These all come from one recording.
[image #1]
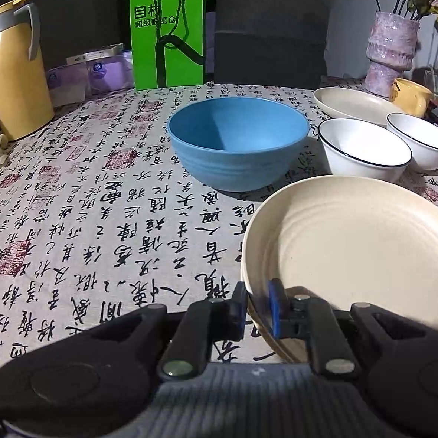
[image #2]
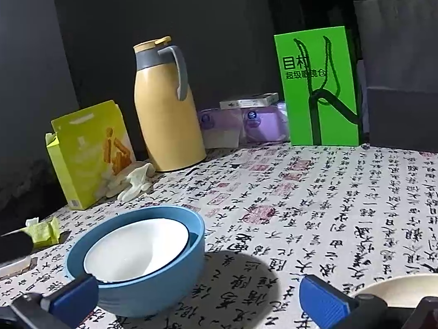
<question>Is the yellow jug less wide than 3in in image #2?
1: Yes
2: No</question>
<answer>2: No</answer>
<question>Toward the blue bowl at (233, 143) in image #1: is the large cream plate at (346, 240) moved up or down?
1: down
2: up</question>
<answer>2: up</answer>
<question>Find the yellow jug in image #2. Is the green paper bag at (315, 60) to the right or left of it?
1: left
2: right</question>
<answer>2: right</answer>
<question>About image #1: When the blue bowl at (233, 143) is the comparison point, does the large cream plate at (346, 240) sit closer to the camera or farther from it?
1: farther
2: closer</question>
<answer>2: closer</answer>
